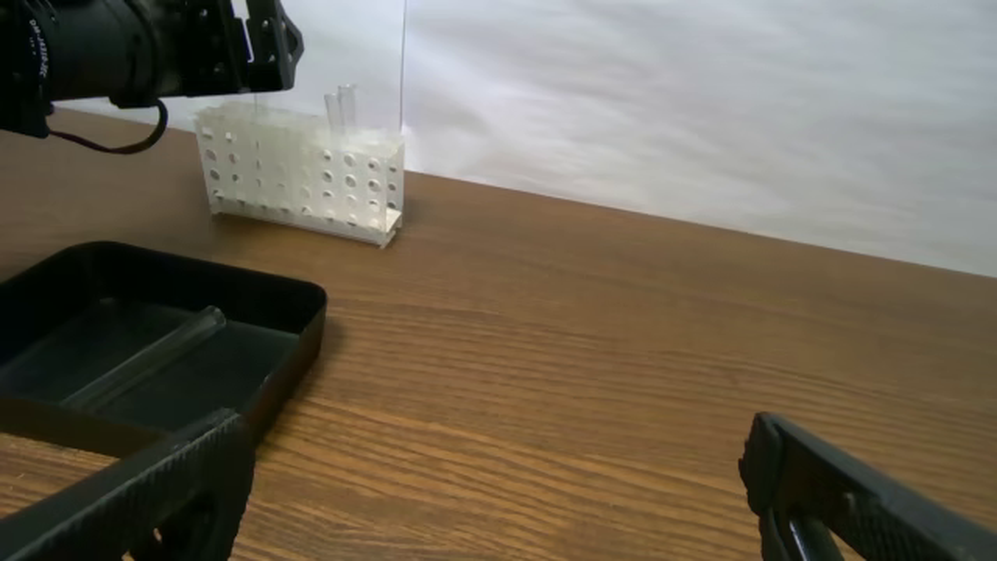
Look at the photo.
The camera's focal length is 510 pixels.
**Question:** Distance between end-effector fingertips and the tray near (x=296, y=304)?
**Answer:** About 28.7 cm straight-line.

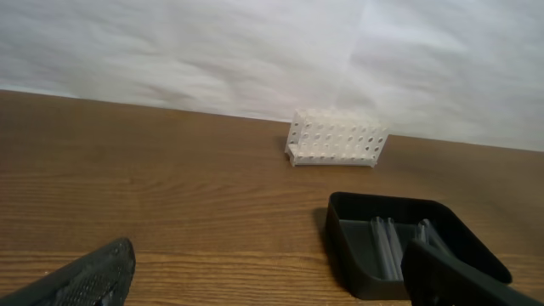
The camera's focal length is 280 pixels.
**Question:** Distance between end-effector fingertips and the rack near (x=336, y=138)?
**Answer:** About 42.1 cm straight-line.

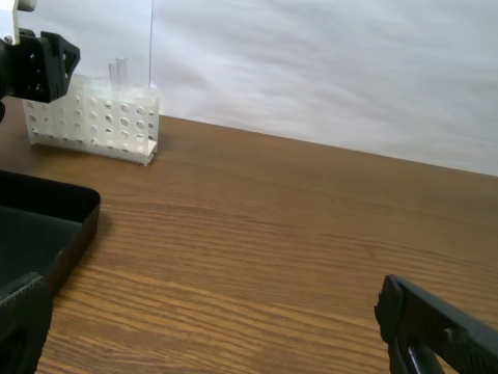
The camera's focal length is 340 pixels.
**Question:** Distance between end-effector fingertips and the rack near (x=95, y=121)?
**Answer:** About 41.9 cm straight-line.

